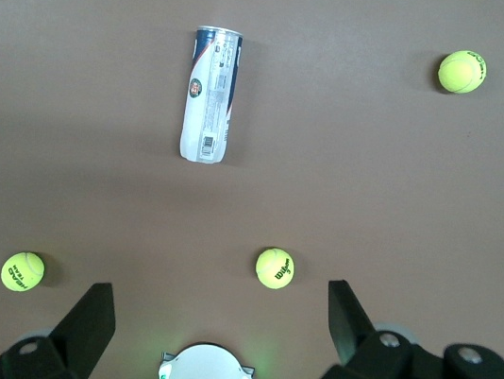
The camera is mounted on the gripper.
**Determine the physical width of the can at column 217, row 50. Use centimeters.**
6.9

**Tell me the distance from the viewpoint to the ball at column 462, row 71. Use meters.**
0.567

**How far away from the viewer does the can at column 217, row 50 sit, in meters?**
0.550

